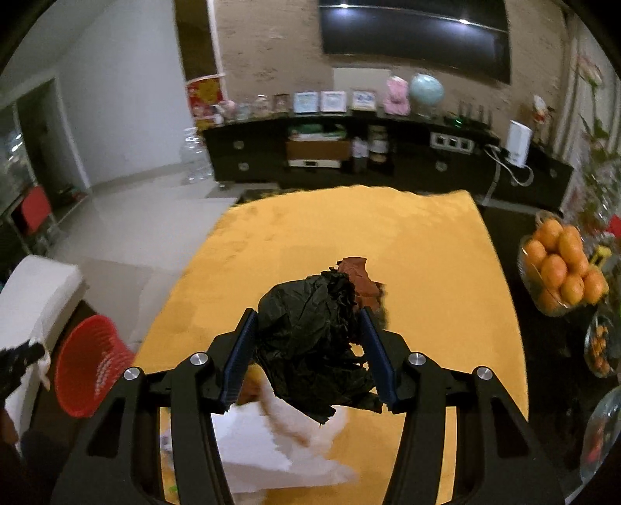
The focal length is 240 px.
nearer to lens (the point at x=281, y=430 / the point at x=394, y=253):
the point at x=281, y=430
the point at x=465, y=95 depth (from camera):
105.5 cm
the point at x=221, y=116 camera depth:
123.1 cm
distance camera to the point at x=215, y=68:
123.9 cm
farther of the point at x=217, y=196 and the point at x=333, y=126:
the point at x=217, y=196
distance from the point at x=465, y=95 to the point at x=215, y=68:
174.5 cm
